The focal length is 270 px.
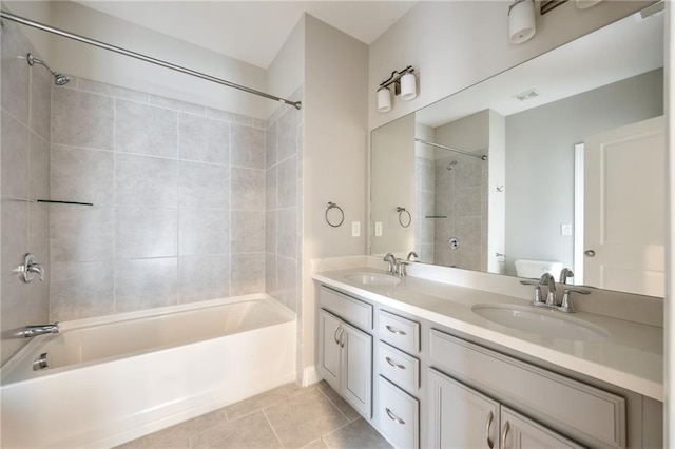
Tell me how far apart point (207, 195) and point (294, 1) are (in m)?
1.60

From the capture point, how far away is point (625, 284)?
3.34ft

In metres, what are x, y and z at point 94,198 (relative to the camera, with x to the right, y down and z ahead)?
(-1.73, -0.18, 1.90)

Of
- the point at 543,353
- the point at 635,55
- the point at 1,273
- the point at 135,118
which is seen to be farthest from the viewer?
the point at 135,118

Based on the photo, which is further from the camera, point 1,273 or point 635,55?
point 1,273

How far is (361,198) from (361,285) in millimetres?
863

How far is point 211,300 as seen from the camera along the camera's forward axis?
235 cm

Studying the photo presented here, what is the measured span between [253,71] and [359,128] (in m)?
1.23

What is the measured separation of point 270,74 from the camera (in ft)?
8.28

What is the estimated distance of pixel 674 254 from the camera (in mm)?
435

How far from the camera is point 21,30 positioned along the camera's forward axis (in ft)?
4.82

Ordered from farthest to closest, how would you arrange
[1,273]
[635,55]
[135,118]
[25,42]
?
[135,118], [25,42], [1,273], [635,55]

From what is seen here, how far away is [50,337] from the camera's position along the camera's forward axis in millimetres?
1652

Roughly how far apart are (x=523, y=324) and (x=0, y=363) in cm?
244

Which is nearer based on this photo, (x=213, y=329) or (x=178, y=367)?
(x=178, y=367)

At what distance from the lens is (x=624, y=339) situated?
855 millimetres

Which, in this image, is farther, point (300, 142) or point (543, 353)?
point (300, 142)

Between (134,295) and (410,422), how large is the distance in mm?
2091

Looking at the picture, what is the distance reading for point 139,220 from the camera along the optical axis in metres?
2.06

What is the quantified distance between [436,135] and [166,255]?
223 cm

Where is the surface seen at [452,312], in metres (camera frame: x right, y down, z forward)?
(0.48, 0.36, 1.10)

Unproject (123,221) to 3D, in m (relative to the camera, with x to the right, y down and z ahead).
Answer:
(-1.60, -0.02, 2.00)

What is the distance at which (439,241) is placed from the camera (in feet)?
5.63
